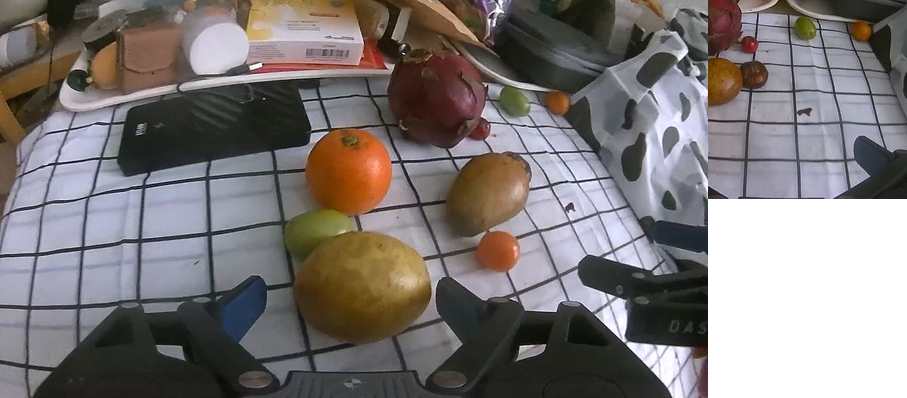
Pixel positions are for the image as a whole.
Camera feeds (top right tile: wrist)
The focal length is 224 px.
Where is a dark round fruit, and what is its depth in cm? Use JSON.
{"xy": [753, 74], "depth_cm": 23.3}
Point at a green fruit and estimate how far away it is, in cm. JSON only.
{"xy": [805, 27], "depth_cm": 29.1}
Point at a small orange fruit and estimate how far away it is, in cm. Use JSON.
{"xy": [861, 31], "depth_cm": 30.3}
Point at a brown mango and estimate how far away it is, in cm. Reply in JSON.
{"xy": [708, 83], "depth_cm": 20.2}
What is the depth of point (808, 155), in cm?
19.7
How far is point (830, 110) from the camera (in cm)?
23.0
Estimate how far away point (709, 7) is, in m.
0.223
